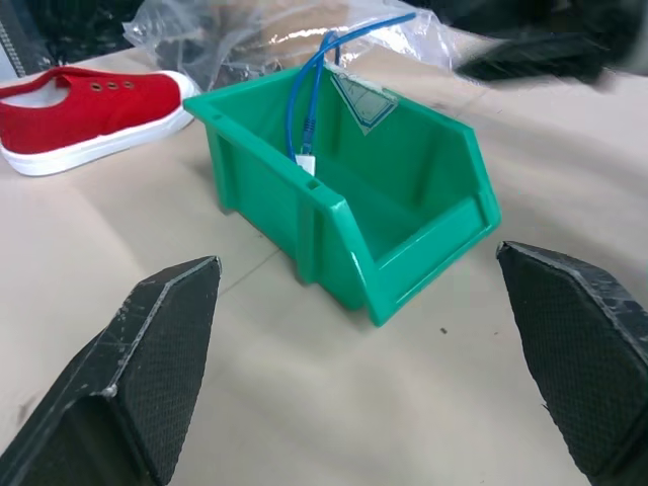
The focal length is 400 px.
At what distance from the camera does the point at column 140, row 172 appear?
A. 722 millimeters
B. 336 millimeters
B
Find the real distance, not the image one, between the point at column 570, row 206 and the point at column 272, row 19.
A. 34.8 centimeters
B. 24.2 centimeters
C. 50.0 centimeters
A
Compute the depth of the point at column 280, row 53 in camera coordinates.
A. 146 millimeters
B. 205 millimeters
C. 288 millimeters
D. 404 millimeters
D
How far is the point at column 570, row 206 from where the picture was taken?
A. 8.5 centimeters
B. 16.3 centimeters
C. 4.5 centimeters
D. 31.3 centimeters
D
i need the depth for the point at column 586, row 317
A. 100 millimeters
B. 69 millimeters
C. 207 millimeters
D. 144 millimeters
B
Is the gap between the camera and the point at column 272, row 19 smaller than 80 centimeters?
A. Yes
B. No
A
